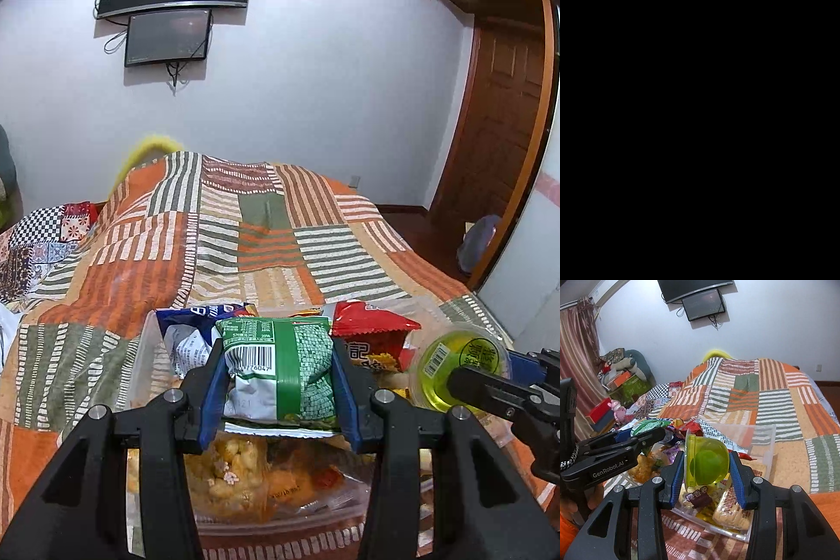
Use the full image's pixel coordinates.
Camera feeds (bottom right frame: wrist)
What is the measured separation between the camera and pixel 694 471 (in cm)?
10.4

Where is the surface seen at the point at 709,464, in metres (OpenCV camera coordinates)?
(0.008, 0.037, 0.106)

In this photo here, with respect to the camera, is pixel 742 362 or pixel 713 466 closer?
pixel 713 466

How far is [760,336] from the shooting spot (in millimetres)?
1076

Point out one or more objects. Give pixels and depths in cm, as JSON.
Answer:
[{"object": "yellow-green jelly cup", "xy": [707, 461], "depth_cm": 10.6}]

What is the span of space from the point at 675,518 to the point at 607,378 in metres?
1.869

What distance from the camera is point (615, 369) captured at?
1407 mm

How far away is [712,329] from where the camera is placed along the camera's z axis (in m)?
1.157

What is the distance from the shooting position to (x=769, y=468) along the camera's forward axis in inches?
5.00

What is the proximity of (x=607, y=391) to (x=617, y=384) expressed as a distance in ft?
1.114

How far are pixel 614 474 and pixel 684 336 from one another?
1.539 m

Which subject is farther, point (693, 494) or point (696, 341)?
point (696, 341)

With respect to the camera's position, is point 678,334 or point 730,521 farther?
point 678,334

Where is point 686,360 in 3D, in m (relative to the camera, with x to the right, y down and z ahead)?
(-0.165, -0.709, 1.473)

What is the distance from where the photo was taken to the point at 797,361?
109.8 cm

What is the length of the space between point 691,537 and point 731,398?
456 millimetres

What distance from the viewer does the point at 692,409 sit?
484mm

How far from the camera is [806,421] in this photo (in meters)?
0.252
